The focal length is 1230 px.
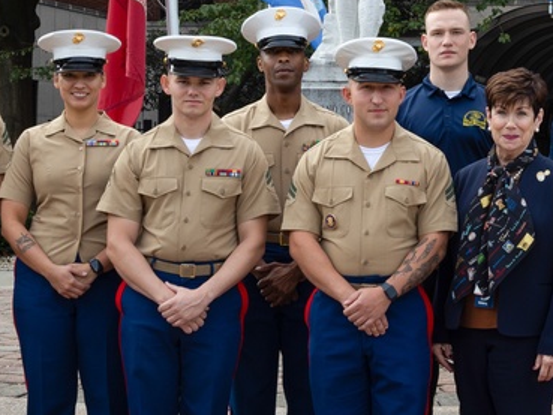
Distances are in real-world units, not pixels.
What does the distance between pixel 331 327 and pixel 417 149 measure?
77 cm

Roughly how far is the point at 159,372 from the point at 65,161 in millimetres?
993

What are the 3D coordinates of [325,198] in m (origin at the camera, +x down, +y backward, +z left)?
(-0.04, -4.76, -0.19)

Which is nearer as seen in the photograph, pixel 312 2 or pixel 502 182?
pixel 502 182

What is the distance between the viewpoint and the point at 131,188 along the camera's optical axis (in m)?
4.91

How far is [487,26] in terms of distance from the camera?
20.2 m

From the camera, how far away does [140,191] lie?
4913 millimetres

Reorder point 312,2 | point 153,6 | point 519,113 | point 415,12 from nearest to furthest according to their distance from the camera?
point 519,113
point 312,2
point 415,12
point 153,6

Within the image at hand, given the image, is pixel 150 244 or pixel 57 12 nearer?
pixel 150 244

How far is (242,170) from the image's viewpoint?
4.92 metres

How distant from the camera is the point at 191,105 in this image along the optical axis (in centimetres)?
494

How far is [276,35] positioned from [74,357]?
5.26ft

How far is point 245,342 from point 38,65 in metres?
19.2

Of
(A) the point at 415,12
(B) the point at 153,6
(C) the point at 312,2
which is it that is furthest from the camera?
(B) the point at 153,6

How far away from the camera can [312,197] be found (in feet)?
15.7

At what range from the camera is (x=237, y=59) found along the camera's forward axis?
1895 cm

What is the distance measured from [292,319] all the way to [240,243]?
1.52 feet

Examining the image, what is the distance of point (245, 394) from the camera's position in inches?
202

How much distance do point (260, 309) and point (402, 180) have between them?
88 cm

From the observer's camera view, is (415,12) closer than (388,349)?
No

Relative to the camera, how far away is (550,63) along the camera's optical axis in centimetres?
2349

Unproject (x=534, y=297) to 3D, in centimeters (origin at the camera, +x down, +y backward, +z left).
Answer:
(33, -459, -96)

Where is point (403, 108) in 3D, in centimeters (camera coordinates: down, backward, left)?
(-45, -558, -58)
